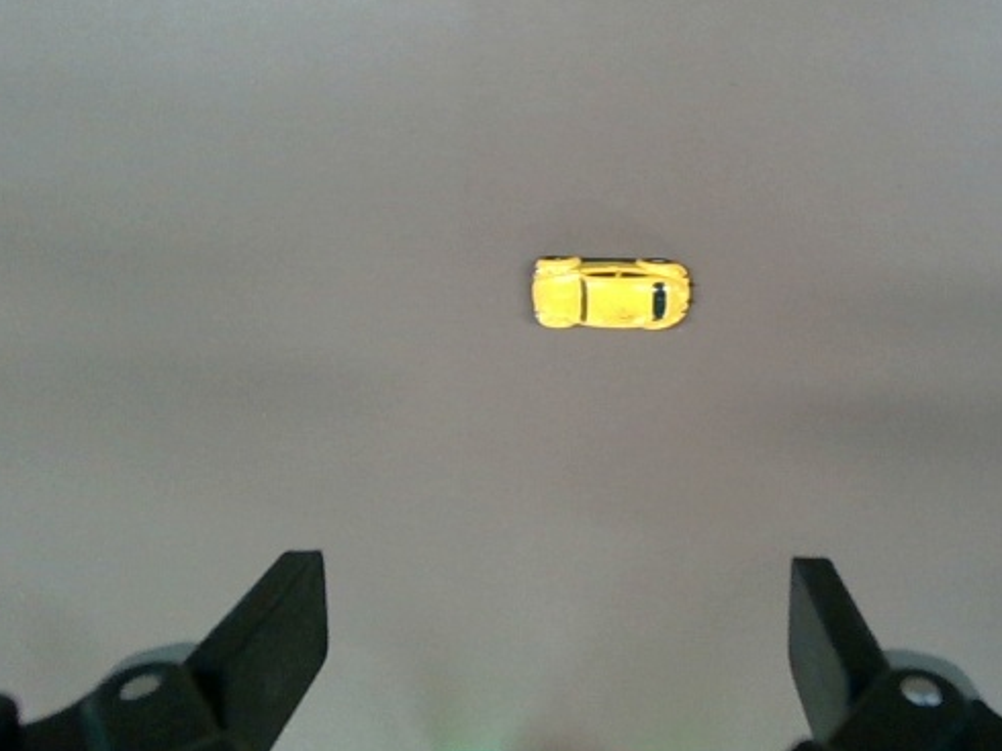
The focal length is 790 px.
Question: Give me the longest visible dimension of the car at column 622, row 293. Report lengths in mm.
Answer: approximately 105 millimeters

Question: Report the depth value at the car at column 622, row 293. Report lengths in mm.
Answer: approximately 515 millimeters

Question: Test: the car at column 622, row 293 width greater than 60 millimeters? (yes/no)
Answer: no

